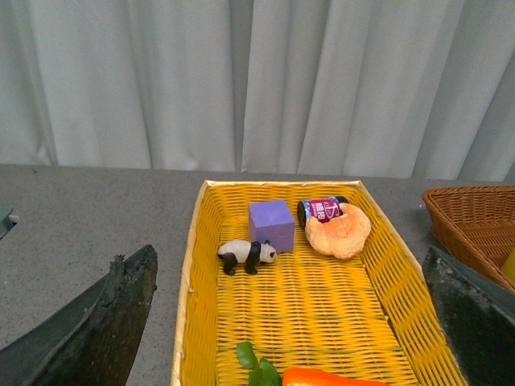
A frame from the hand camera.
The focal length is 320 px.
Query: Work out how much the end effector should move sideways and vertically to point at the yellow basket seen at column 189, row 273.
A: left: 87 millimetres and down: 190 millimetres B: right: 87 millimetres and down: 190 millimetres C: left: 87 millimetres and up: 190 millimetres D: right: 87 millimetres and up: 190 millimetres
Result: A
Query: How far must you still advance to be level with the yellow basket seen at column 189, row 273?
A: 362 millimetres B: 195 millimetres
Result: B
